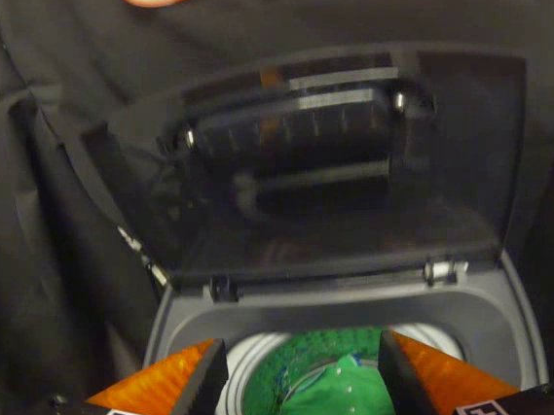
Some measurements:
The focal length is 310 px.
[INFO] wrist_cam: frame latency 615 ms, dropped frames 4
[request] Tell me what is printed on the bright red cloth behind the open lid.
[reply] The cloth behind the lid is black rather than bright red, and no print is visible on it.
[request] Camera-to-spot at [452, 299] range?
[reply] Its depth is about 31.5 centimetres.
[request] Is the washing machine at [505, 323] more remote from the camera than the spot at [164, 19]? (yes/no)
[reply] No
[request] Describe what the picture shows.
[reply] A gripper with orange and black fingers is over an open grey top-loading machine that looks like a washing machine, with green material inside its round opening and dark fabric behind it.
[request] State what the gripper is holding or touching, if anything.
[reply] The gripper's fingers are apart and don't appear to be holding anything, though green material lies between and beyond them.
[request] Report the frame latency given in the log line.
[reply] The frame latency is 615 ms.
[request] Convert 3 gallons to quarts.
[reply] 12 quarts
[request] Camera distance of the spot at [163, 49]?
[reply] Close to 52.2 centimetres.
